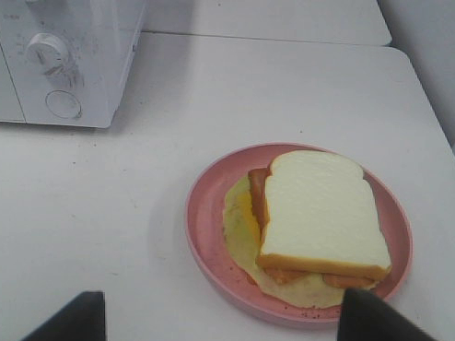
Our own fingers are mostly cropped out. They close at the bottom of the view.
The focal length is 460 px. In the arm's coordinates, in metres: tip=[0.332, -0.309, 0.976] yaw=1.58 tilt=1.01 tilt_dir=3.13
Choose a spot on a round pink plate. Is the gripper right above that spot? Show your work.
Round pink plate: at (204, 230)
Where the gripper would land: below the picture
Gap right in the picture ≈ 0.003 m
Gap up in the picture ≈ 0.194 m
Picture right, in the arm's axes = (cos(yaw), sin(yaw)) = (cos(1.58), sin(1.58)) = (-0.009, 1.000)
Picture up, in the arm's axes = (-sin(yaw), cos(yaw)) = (-1.000, -0.009)
Move = gap right × picture right + gap up × picture up = 0.003 × (-0.009, 1.000) + 0.194 × (-1.000, -0.009) = (-0.194, 0.001) m
Goal = tip + move = (0.332, -0.309) + (-0.194, 0.001) = (0.138, -0.308) m
Distance to move = √((-0.194)² + 0.001²) = 0.194 m
Lined up (within 0.02 m)? 0.194 ≥ 0.02, so no
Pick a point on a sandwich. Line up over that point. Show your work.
Sandwich: at (320, 217)
Where the gripper would land: below the picture
Gap right in the picture ≈ 0.100 m
Gap up in the picture ≈ 0.181 m
Picture right, in the arm's axes = (cos(yaw), sin(yaw)) = (cos(1.58), sin(1.58)) = (-0.009, 1.000)
Picture up, in the arm's axes = (-sin(yaw), cos(yaw)) = (-1.000, -0.009)
Move = gap right × picture right + gap up × picture up = 0.100 × (-0.009, 1.000) + 0.181 × (-1.000, -0.009) = (-0.182, 0.098) m
Goal = tip + move = (0.332, -0.309) + (-0.182, 0.098) = (0.150, -0.211) m
Distance to move = √((-0.182)² + 0.098²) = 0.207 m
Already lined up (within 0.02 m)? 0.207 ≥ 0.02, so no
